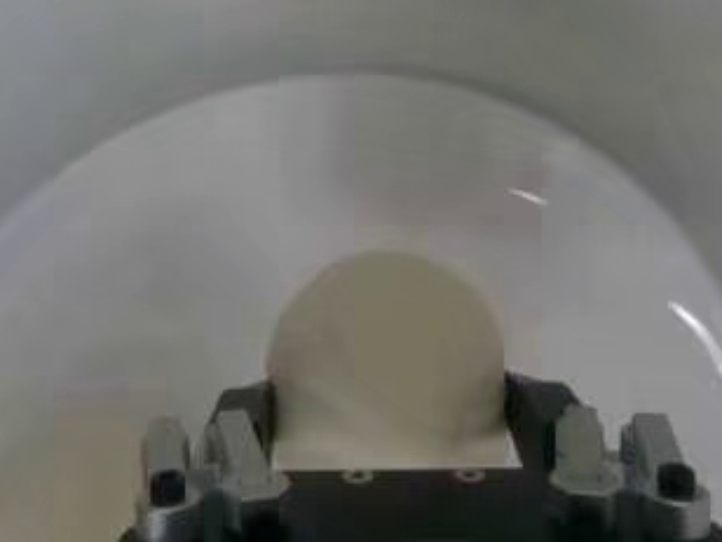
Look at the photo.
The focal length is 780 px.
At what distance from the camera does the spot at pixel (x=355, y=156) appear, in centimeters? 25.6 centimeters
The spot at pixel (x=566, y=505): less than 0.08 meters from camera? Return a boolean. false
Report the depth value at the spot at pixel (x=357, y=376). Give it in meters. 0.231 meters
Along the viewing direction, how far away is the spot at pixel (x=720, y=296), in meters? 0.277 meters
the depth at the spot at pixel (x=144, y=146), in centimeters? 23.5 centimeters
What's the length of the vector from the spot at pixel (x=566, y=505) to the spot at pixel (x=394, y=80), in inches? 5.8 inches
